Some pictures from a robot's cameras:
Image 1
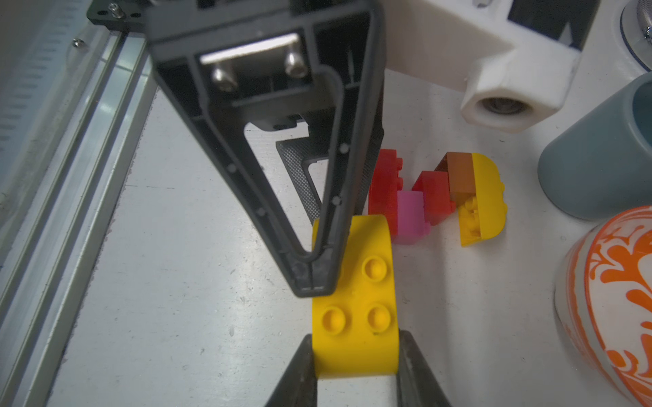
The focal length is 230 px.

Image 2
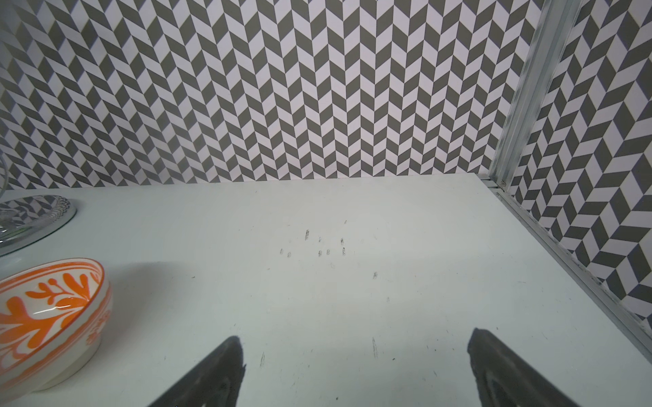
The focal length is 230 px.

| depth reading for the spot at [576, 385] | 0.18 metres |
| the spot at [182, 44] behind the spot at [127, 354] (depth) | 0.17 metres |
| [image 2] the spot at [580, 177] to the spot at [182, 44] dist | 0.62 metres |
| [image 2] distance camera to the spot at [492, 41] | 0.36 metres |
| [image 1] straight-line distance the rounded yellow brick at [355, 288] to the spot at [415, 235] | 0.09 metres |
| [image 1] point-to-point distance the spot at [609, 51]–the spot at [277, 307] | 0.43 metres |
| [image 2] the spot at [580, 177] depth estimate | 0.31 metres |
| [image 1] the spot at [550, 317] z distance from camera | 0.18 metres |
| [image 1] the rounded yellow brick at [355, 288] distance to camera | 0.09 metres |
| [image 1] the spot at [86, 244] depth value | 0.18 metres |
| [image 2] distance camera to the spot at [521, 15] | 0.34 metres |
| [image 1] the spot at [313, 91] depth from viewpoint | 0.07 metres |
